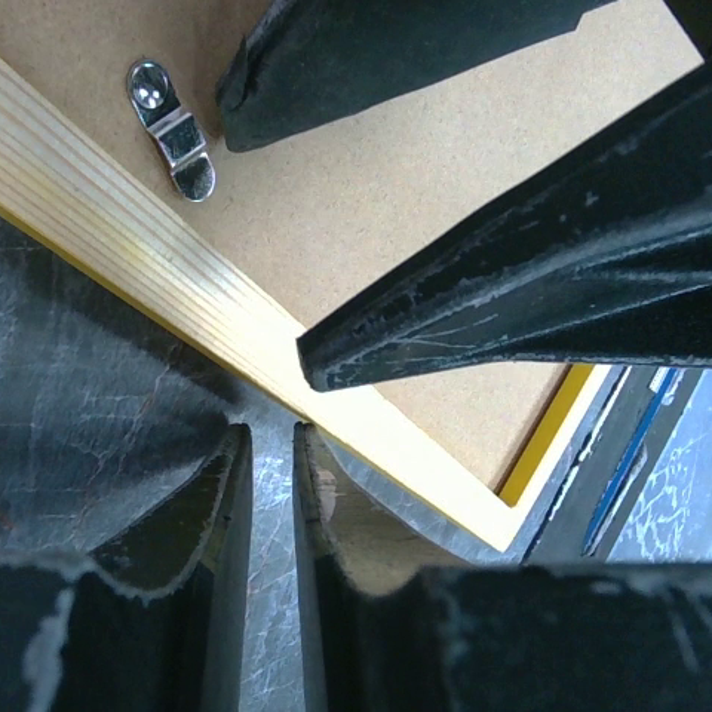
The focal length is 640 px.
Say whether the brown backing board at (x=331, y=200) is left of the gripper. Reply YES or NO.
NO
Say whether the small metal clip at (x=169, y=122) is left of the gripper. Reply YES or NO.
YES
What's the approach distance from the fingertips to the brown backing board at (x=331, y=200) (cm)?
2.9 centimetres
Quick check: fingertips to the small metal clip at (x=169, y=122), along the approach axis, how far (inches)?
0.5 inches
